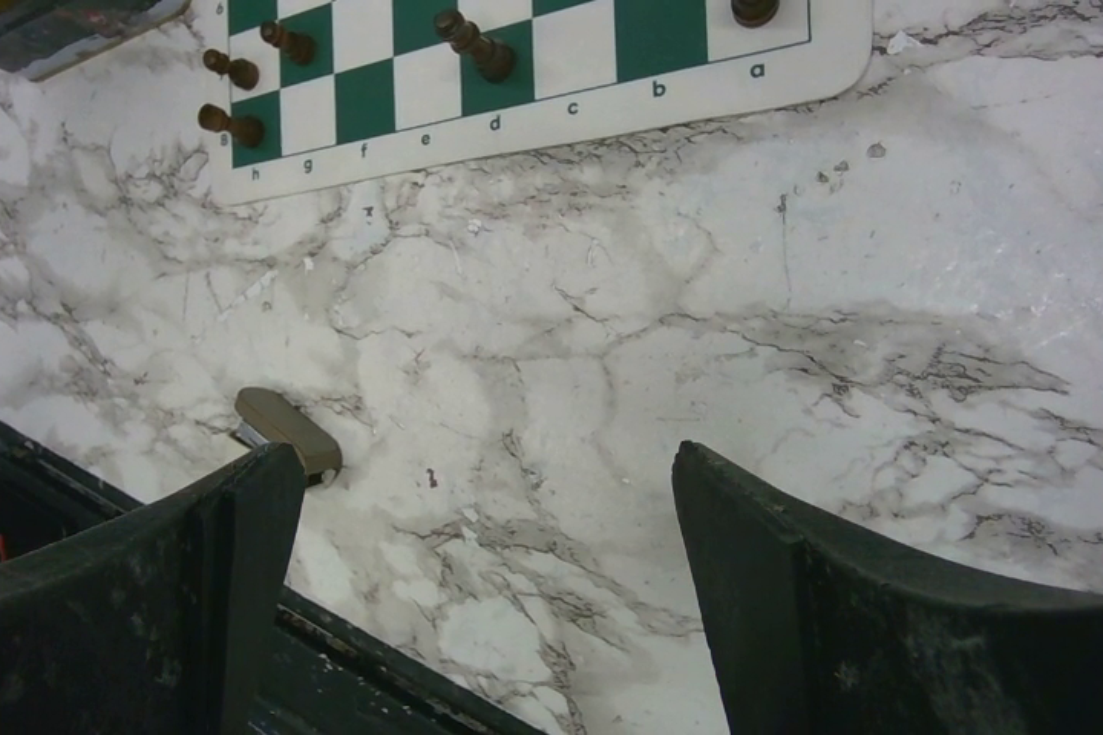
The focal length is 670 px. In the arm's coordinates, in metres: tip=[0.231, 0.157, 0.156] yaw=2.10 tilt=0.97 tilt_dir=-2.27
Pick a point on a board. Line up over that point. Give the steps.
Board: pixel (631, 65)
Spot straight below the gripper: (648, 421)
Error right in the picture ≈ -0.002 m
Error up in the picture ≈ 0.146 m
Picture right, in the arm's axes = (cos(yaw), sin(yaw)) = (cos(2.10), sin(2.10)) = (-0.505, 0.863)
Picture up, in the arm's axes = (-sin(yaw), cos(yaw)) = (-0.863, -0.505)
Move = error right × picture right + error up × picture up = -0.002 × (-0.505, 0.863) + 0.146 × (-0.863, -0.505) = (-0.125, -0.075) m
Target = tip + move = (0.231, 0.157) + (-0.125, -0.075) = (0.106, 0.082) m
Length of the move = √((-0.125)² + (-0.075)²) = 0.146 m
Lined up to begin with (within 0.02 m)? 0.146 ≥ 0.02, so no
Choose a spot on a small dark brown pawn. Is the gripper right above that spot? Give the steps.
Small dark brown pawn: pixel (244, 129)
Spot straight below the gripper: (648, 421)
Error right in the picture ≈ -0.210 m
Error up in the picture ≈ 0.154 m
Picture right, in the arm's axes = (cos(yaw), sin(yaw)) = (cos(2.10), sin(2.10)) = (-0.505, 0.863)
Picture up, in the arm's axes = (-sin(yaw), cos(yaw)) = (-0.863, -0.505)
Move = error right × picture right + error up × picture up = -0.210 × (-0.505, 0.863) + 0.154 × (-0.863, -0.505) = (-0.027, -0.259) m
Target = tip + move = (0.231, 0.157) + (-0.027, -0.259) = (0.204, -0.102) m
Length of the move = √((-0.027)² + (-0.259)²) = 0.260 m
Lined up (within 0.02 m)? 0.260 ≥ 0.02, so no
